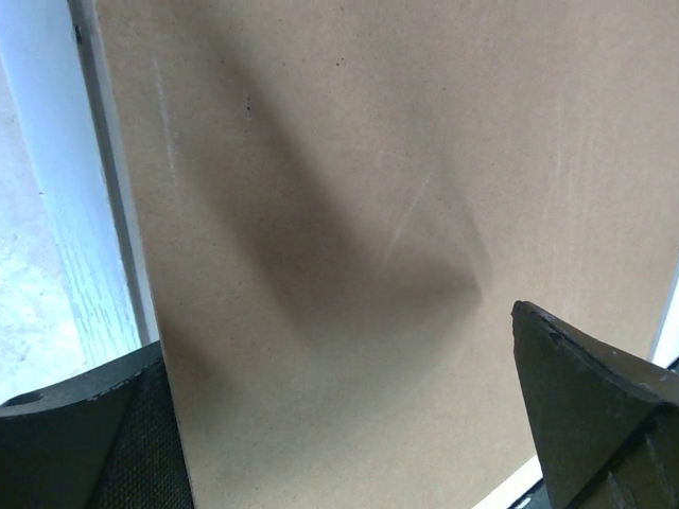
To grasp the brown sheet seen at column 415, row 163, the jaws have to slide right.
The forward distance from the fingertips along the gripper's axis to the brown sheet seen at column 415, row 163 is 2.7 cm.
